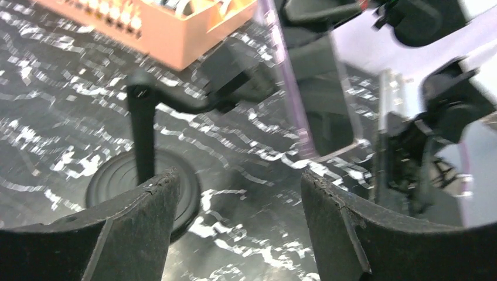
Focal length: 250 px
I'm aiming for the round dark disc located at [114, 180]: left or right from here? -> left
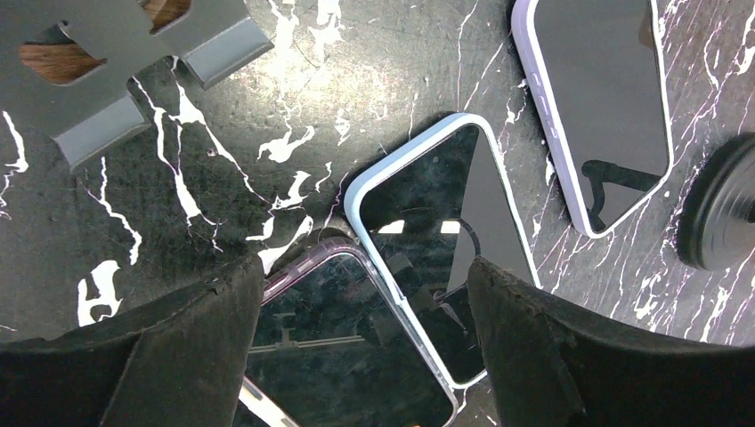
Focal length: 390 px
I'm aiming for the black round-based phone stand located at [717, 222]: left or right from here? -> right
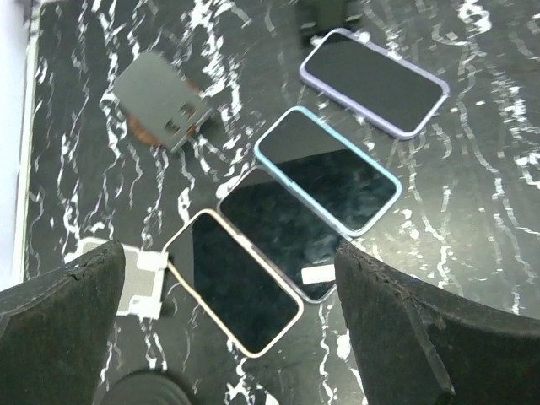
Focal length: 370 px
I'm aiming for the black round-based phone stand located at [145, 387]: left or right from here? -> left
